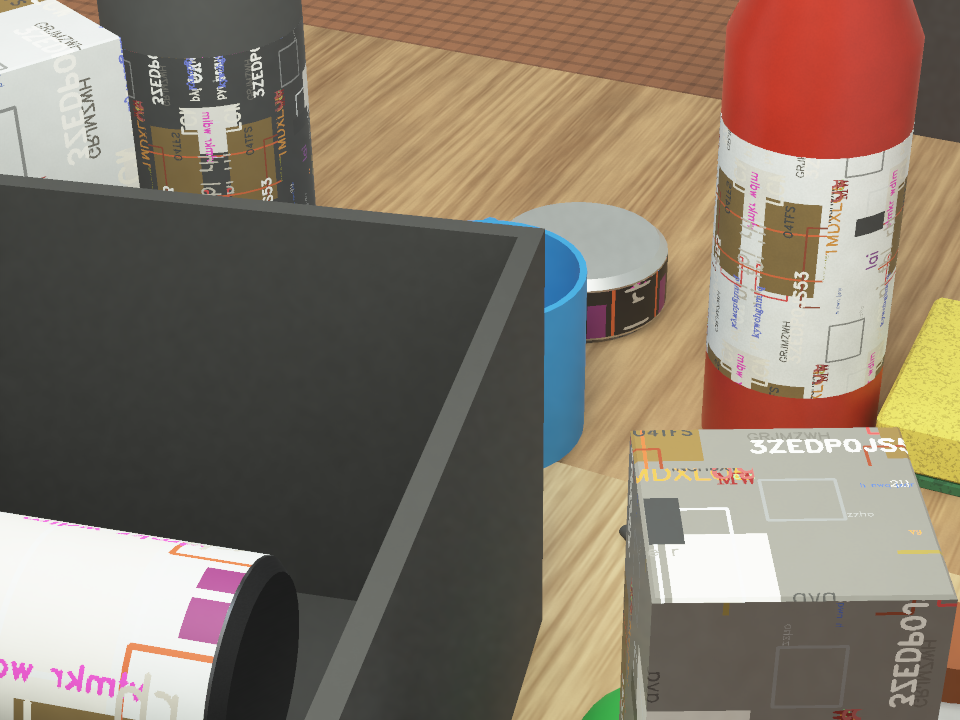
- What margin of depth does the spot at pixel (831, 294) have over the spot at pixel (657, 477)?
- approx. 295 millimeters
- Tell me the distance between the camera and the spot at pixel (98, 352).
- approx. 671 millimeters
- Given the spot at pixel (891, 323) and the spot at pixel (87, 358), return the one farther from the camera.
- the spot at pixel (891, 323)
- Tell me the distance between the camera and the spot at pixel (239, 195).
- approx. 806 millimeters
- Guess how far the spot at pixel (834, 198) is from the lens.
- approx. 709 millimeters
